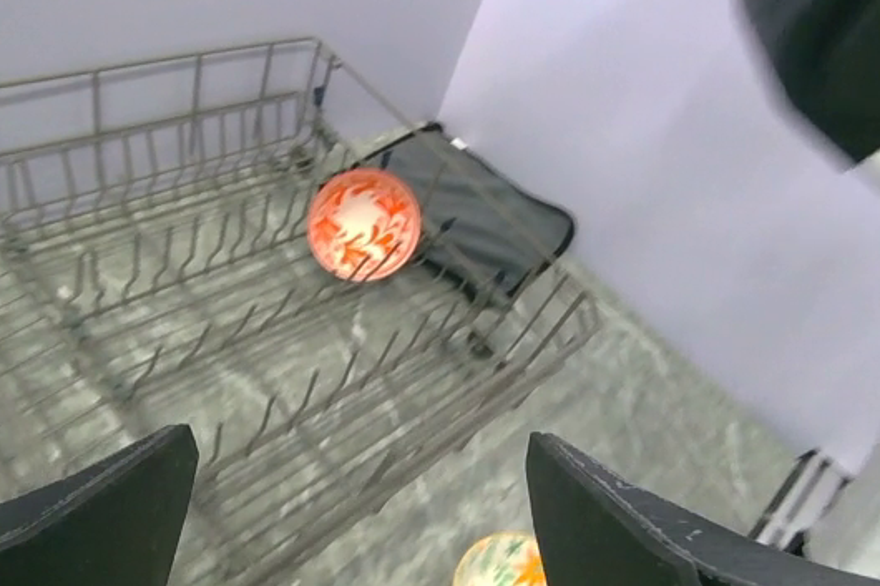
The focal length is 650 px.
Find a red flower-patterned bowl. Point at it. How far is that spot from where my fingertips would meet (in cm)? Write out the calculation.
Where the fingertips would meet: at (358, 445), depth ≈ 14.9 cm
Red flower-patterned bowl: at (362, 231), depth ≈ 69.9 cm
Ahead = object depth - fingertip depth = 69.9 - 14.9 = 55.0 cm
Right of the fingertips ≈ -1.7 cm
Down from the fingertips ≈ -16.4 cm
Total distance = √(ahead² + right² + down²) = √(55.0² + (-1.7)² + (-16.4)²) = 57.4 cm
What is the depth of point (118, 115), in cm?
63.7
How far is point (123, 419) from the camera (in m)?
0.569
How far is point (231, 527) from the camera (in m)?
0.542
